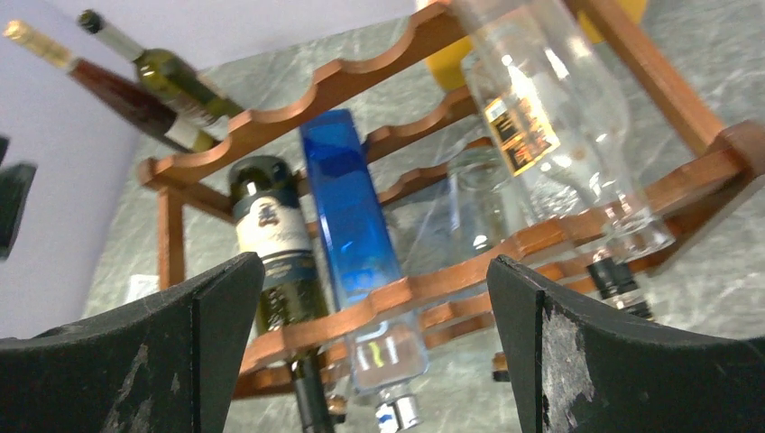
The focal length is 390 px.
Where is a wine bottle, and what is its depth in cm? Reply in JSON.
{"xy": [168, 77], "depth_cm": 57.5}
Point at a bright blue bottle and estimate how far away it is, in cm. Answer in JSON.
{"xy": [386, 346], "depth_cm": 31.7}
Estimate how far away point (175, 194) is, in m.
0.397
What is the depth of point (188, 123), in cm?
68.6
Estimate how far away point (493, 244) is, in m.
0.441
